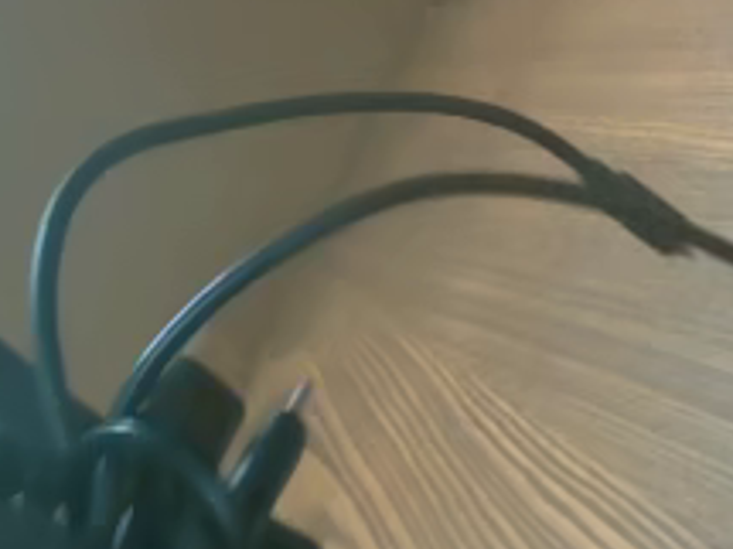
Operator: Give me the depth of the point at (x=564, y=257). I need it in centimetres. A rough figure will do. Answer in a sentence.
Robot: The z-distance from the camera to the point at (x=564, y=257) is 49 centimetres.
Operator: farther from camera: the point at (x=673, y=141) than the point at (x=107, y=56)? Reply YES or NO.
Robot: NO.
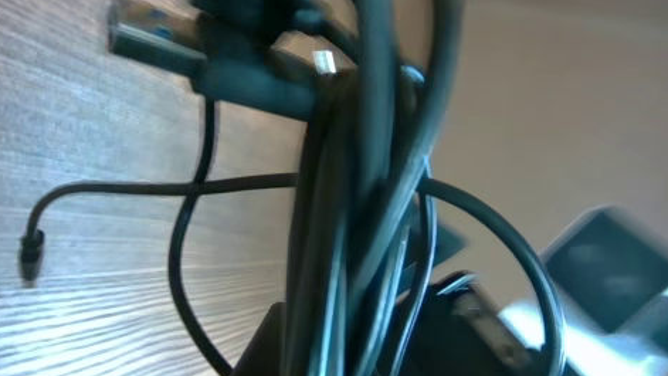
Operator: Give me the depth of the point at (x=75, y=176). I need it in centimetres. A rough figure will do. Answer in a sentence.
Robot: The z-distance from the camera to the point at (x=75, y=176) is 23 centimetres.
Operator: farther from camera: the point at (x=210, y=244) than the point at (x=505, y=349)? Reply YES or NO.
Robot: YES.
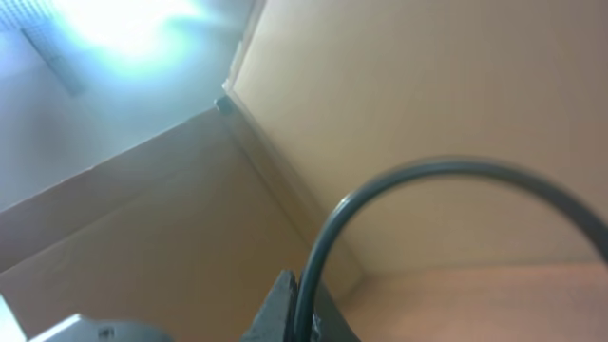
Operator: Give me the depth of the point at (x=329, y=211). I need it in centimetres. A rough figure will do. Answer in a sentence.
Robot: The z-distance from the camera to the point at (x=329, y=211) is 98 centimetres.
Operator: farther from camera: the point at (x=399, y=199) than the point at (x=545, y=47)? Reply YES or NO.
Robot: YES.
